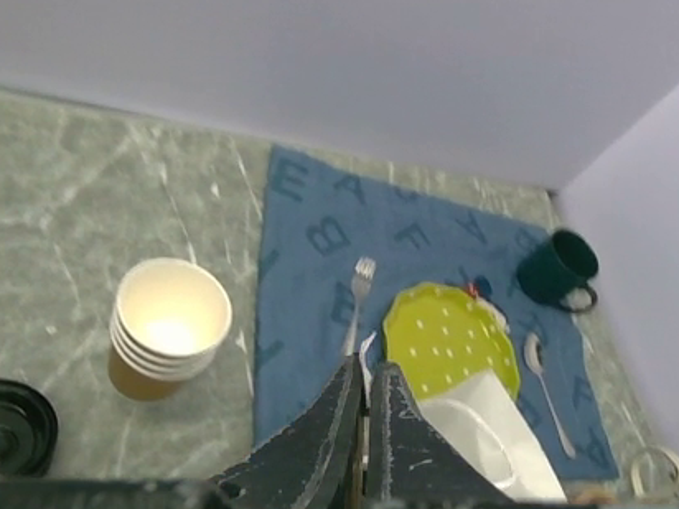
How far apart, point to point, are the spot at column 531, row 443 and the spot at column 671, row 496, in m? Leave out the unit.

0.430

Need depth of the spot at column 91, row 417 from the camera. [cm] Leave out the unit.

57.3

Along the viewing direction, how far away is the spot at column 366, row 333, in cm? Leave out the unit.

75.2

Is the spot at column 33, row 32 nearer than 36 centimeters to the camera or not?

Nope

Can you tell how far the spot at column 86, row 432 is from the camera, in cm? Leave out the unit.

56.4

